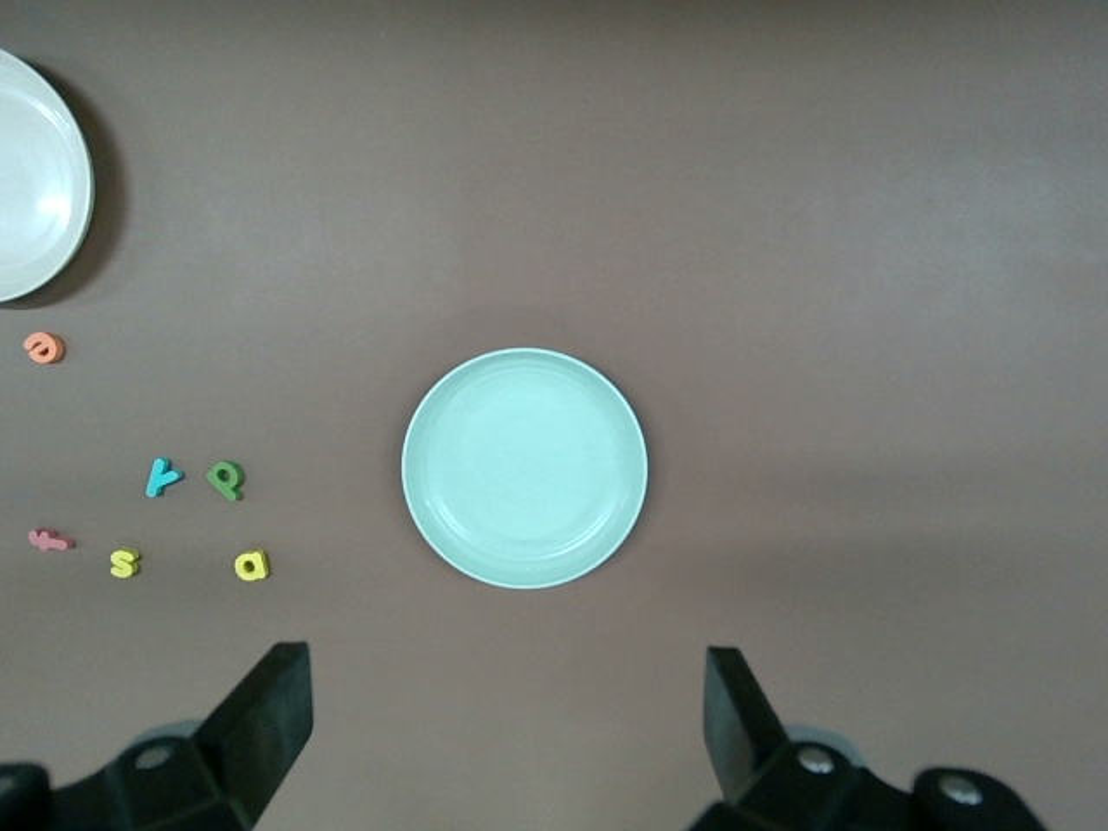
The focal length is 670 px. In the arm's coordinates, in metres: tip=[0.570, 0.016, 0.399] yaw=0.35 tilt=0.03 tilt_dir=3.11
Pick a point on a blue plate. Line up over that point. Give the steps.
Blue plate: at (525, 449)
Spot straight below the gripper: (553, 440)
Error right in the image ≈ -0.024 m
Error up in the image ≈ -0.008 m
Image right, in the arm's axes = (cos(yaw), sin(yaw)) = (cos(0.35), sin(0.35)) = (0.939, 0.343)
Image up, in the arm's axes = (-sin(yaw), cos(yaw)) = (-0.343, 0.939)
Move = error right × image right + error up × image up = -0.024 × (0.939, 0.343) + (-0.008) × (-0.343, 0.939) = (-0.020, -0.016) m
Target = tip + move = (0.570, 0.016) + (-0.020, -0.016) = (0.550, 0.000) m
Length of the move = √((-0.020)² + (-0.016)²) = 0.026 m
Lined up before moving (within 0.02 m)? 0.026 ≥ 0.02, so no
